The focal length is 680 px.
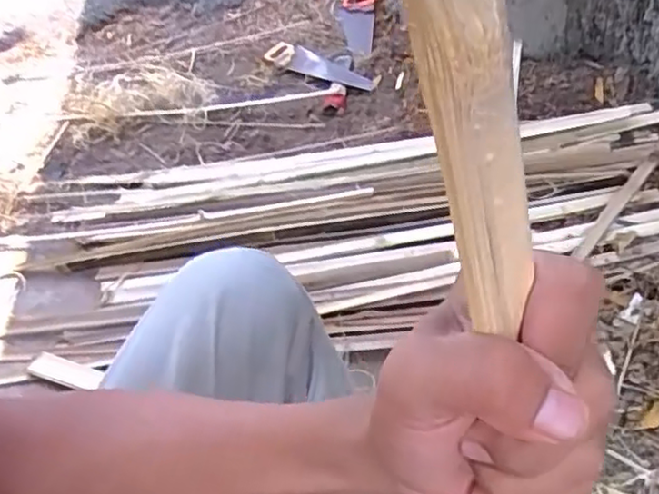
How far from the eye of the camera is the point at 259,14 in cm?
226.1

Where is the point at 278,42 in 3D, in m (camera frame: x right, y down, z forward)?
(-0.152, -0.617, 2.049)

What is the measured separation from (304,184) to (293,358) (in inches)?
36.07

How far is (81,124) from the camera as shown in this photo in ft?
5.954

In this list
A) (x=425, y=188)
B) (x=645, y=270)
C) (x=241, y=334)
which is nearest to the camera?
(x=241, y=334)

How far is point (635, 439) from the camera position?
2.742ft

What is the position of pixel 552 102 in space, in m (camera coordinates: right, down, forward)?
(0.468, -0.305, 1.394)

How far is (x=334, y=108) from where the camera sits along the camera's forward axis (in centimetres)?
165.5

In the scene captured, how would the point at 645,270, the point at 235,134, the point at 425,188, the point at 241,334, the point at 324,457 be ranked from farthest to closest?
the point at 235,134
the point at 425,188
the point at 645,270
the point at 241,334
the point at 324,457

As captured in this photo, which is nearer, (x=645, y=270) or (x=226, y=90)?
(x=645, y=270)

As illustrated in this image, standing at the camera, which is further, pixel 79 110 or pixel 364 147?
pixel 79 110

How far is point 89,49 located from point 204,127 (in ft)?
2.670

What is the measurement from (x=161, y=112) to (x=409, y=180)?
834mm

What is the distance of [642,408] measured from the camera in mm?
854

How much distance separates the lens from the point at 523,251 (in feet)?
0.626

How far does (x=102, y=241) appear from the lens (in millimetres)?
1352

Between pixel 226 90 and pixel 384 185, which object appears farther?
pixel 226 90

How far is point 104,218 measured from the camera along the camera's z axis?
1.423m

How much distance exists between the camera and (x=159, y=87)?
182.4 cm

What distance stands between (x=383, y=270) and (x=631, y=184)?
0.452m

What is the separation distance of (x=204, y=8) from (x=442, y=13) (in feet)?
7.842

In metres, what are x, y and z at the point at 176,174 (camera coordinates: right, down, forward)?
(-0.333, -0.158, 1.504)

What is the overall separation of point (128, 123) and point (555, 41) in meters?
1.086
